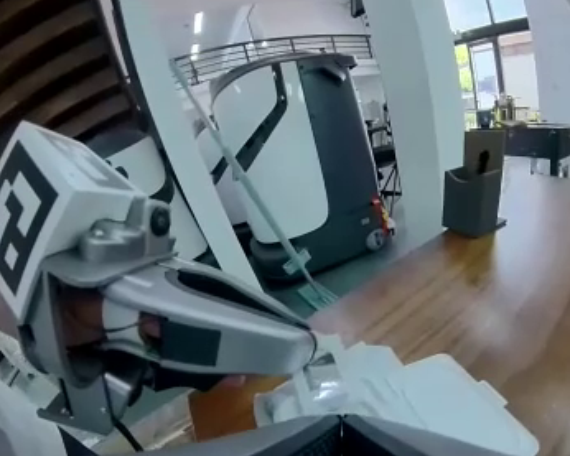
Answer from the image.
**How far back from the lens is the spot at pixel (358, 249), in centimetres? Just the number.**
124.5

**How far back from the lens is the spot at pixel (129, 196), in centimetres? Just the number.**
14.1

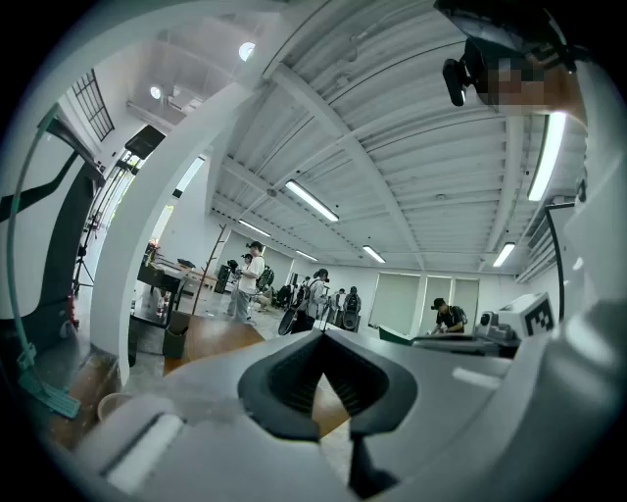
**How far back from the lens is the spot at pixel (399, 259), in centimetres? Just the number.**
397.8

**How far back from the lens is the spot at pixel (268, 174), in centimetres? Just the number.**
240.5

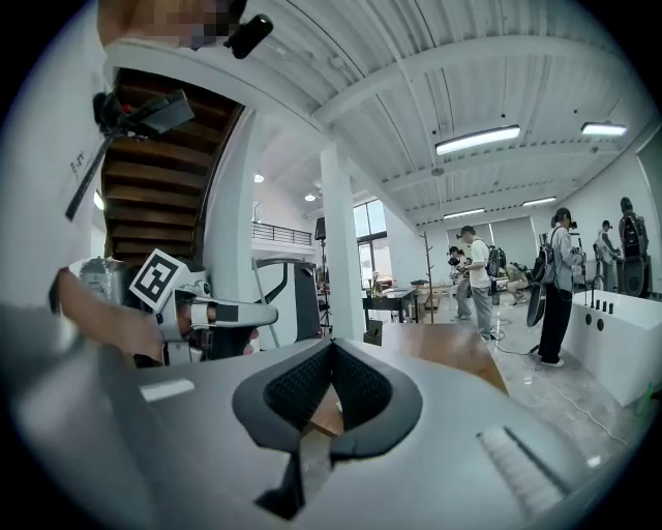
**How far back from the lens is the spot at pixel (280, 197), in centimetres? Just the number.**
680.6

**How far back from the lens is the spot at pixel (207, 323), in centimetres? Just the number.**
14.5

